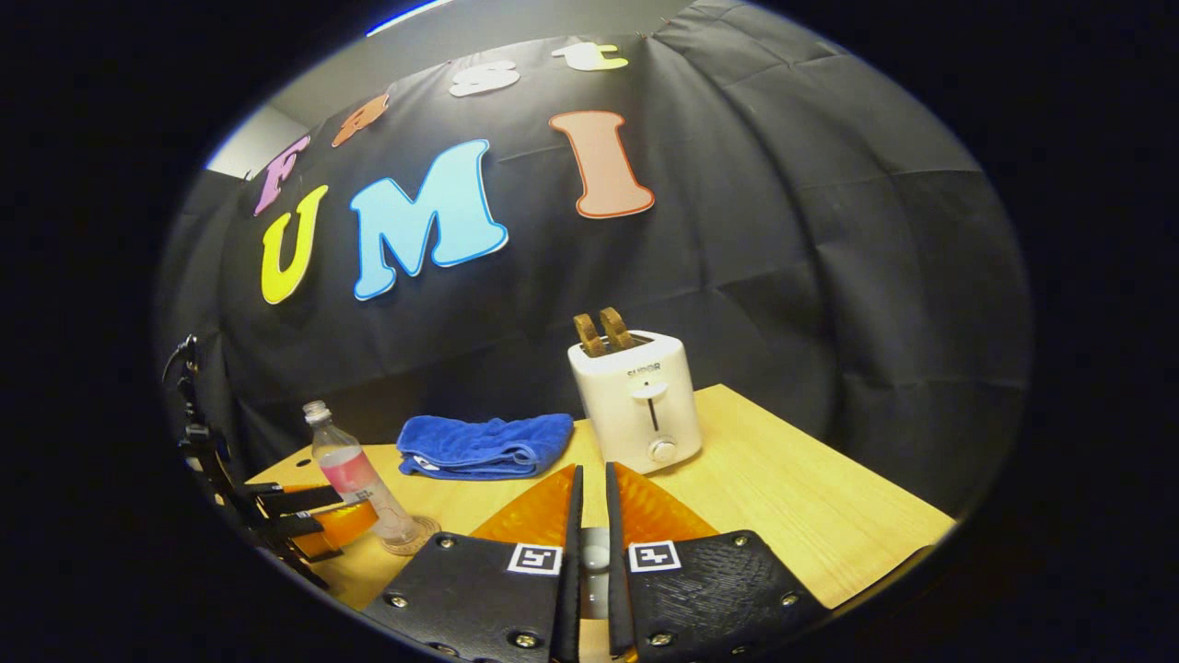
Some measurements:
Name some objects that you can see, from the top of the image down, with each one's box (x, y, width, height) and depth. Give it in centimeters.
1. blue letter M: [350, 139, 158, 162]; 45.8 cm
2. white toaster: [567, 330, 135, 143]; 30.1 cm
3. blue towel: [397, 414, 176, 67]; 44.1 cm

